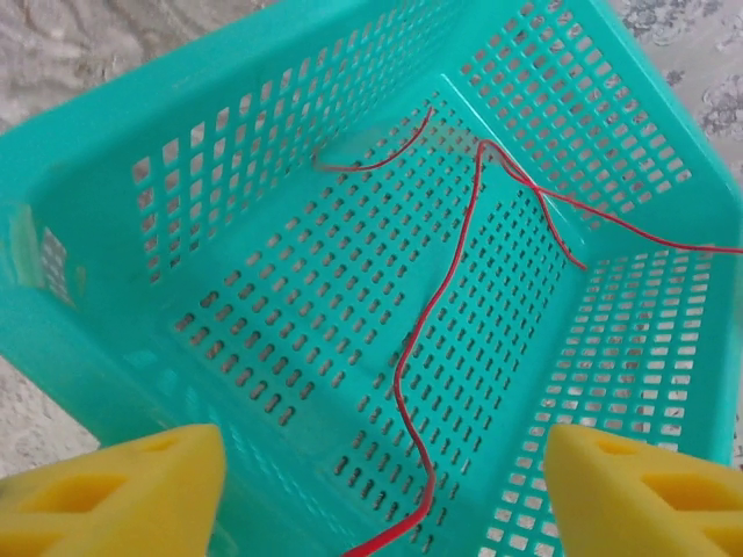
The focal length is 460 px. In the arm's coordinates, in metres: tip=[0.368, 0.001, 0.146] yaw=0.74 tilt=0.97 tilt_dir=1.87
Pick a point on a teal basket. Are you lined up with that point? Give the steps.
Teal basket: at (194, 275)
Spot straight below the gripper: (226, 458)
Offset right in the picture ≈ -0.026 m
Offset up in the picture ≈ 0.075 m
Picture right, in the arm's axes = (cos(yaw), sin(yaw)) = (cos(0.74), sin(0.74)) = (0.738, 0.674)
Picture up, in the arm's axes = (-sin(yaw), cos(yaw)) = (-0.674, 0.738)
Move = offset right × picture right + offset up × picture up = -0.026 × (0.738, 0.674) + 0.075 × (-0.674, 0.738) = (-0.070, 0.038) m
Goal = tip + move = (0.368, 0.001) + (-0.070, 0.038) = (0.298, 0.039) m
Distance to move = √((-0.070)² + 0.038²) = 0.080 m
Lined up (within 0.02 m)? 0.080 ≥ 0.02, so no
